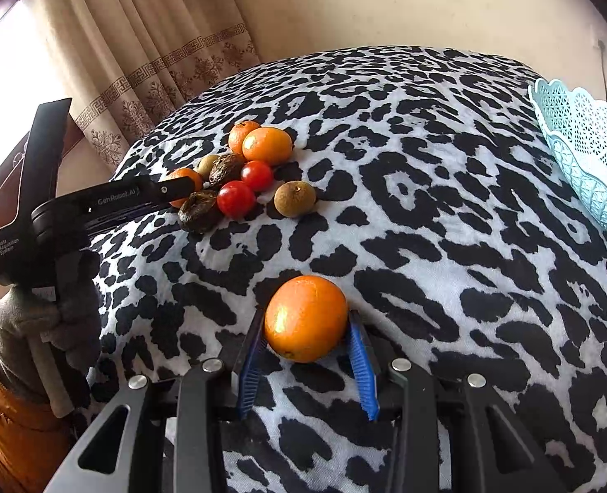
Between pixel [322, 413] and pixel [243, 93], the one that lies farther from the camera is pixel [243, 93].
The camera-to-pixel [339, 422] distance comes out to 9.3cm.
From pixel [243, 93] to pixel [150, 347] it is 42.6cm.
